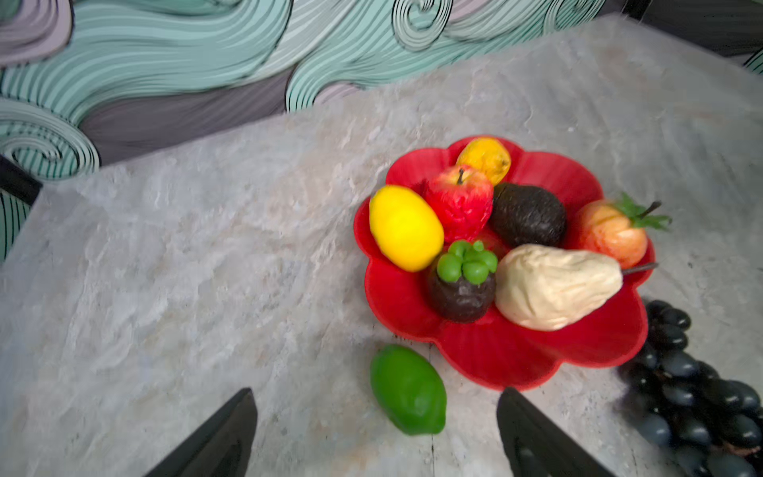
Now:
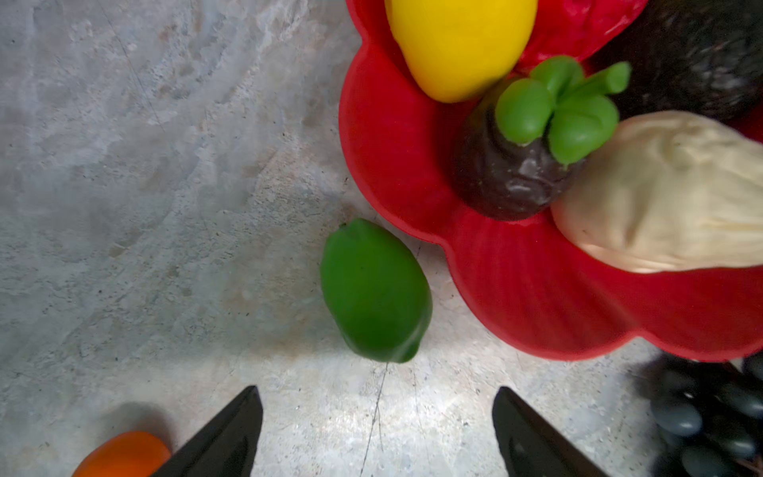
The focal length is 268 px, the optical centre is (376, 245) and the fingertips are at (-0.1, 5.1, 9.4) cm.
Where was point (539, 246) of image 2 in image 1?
[496, 330]
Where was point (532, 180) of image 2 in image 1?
[468, 296]
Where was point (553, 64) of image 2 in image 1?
[455, 245]
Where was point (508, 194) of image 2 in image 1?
[461, 306]
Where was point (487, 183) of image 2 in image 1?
[448, 304]
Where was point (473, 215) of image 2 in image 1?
[453, 324]
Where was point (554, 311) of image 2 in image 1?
[514, 364]
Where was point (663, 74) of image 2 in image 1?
[515, 229]
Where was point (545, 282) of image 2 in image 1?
[506, 350]
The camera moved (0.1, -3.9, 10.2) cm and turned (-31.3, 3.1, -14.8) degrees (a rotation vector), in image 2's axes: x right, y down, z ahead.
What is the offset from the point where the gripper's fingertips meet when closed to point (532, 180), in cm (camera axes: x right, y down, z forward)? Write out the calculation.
Match in image 1: (468, 296)
Lens distortion: small
Without the rotation = (468, 296) rotated by (31.3, -3.1, 14.8) degrees = (457, 168)
Disparity in x = 457 - 532 = -75 px
Pixels from centre = 457 - 376 = 81 px
Depth = (focal length * move right - pixels from centre * move ahead) / disparity = (268 * 0.1 - 81 * 10.2) / (-75) = (26.8 - 826.2) / (-75) = -799.4 / (-75) = 10.7 cm
Right of the camera ≈ 6.3 cm
Down from the camera ≈ -2.4 cm
From the fingertips = (right, down, depth) - fingertips = (6.3, -2.4, 10.7) - (-0.1, 5.1, 9.4) = (6.4, -7.5, 1.3) cm
Between the fingers? no
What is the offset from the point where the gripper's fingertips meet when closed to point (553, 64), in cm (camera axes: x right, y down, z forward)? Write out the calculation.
Match in image 1: (455, 245)
Lens distortion: small
Without the rotation = (455, 245) rotated by (31.3, -3.1, 14.8) degrees = (467, 108)
Disparity in x = 467 - 553 = -86 px
Pixels from centre = 467 - 376 = 91 px
Depth = (focal length * move right - pixels from centre * move ahead) / disparity = (268 * 0.1 - 91 * 10.2) / (-86) = (26.8 - 928.2) / (-86) = -901.4 / (-86) = 10.5 cm
Right of the camera ≈ 7.0 cm
Down from the camera ≈ -6.6 cm
From the fingertips = (right, down, depth) - fingertips = (7.0, -6.6, 10.5) - (-0.1, 5.1, 9.4) = (7.1, -11.7, 1.1) cm
Between the fingers? no
